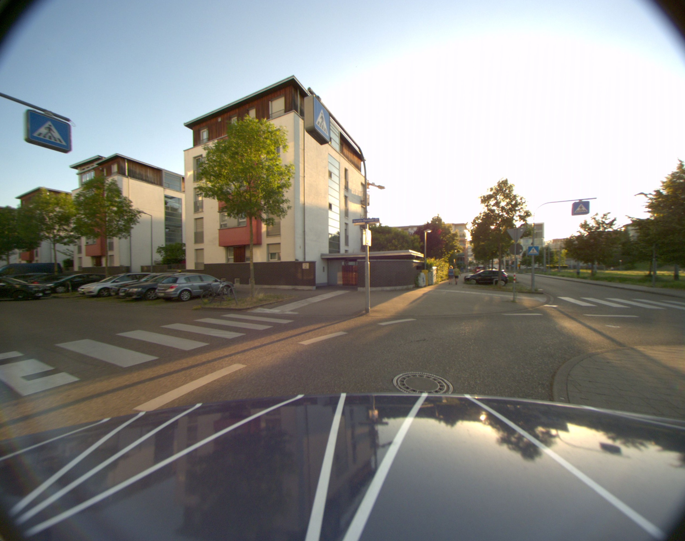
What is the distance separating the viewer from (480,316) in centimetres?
960

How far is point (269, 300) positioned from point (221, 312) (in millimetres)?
2556

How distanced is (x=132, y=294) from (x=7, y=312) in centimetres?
447

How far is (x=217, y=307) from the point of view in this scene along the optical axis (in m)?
10.5

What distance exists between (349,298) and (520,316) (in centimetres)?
750

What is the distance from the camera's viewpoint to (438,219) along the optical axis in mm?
42804

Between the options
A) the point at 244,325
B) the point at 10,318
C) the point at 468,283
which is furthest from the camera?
the point at 468,283

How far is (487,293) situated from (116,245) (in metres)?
38.3

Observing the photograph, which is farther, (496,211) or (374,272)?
(496,211)

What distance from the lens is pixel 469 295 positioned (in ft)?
47.8

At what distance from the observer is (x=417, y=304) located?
37.8ft

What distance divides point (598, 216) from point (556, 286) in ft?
63.1

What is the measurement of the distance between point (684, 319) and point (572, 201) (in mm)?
9649

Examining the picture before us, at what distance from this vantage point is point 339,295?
47.0 feet

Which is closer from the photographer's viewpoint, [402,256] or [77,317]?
[77,317]

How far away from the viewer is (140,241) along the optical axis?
29.5 meters

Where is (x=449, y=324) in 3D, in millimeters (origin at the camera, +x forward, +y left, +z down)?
(8215, -3625, 1749)

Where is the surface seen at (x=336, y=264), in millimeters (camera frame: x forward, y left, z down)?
(20560, 596, -768)

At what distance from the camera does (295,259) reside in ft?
55.4

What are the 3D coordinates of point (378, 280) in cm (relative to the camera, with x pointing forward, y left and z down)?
(1502, -219, 47)

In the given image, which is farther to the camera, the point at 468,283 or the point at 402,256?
the point at 468,283

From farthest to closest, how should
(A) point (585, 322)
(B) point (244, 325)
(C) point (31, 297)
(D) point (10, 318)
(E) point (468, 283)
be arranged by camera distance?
1. (E) point (468, 283)
2. (C) point (31, 297)
3. (D) point (10, 318)
4. (A) point (585, 322)
5. (B) point (244, 325)

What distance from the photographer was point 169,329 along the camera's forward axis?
732 cm
